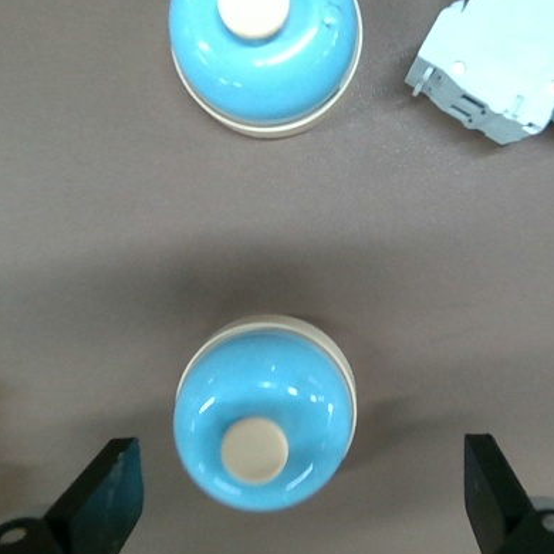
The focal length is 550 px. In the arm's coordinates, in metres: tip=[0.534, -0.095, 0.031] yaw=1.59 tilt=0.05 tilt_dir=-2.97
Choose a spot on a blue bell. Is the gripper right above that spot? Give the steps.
Blue bell: pixel (266, 412)
Going straight down, the gripper lands at: (303, 441)
Offset right in the picture ≈ -0.011 m
Offset up in the picture ≈ 0.009 m
Picture right, in the arm's axes = (cos(yaw), sin(yaw)) = (cos(1.59), sin(1.59)) = (-0.019, 1.000)
Picture up, in the arm's axes = (-sin(yaw), cos(yaw)) = (-1.000, -0.019)
Move = offset right * picture right + offset up * picture up = -0.011 * (-0.019, 1.000) + 0.009 * (-1.000, -0.019) = (-0.009, -0.011) m
New position = tip + move = (0.534, -0.095) + (-0.009, -0.011) = (0.525, -0.106) m
Length of the move = sqrt((-0.009)^2 + (-0.011)^2) = 0.014 m
Lined up (within 0.02 m)? 0.014 < 0.02, so yes
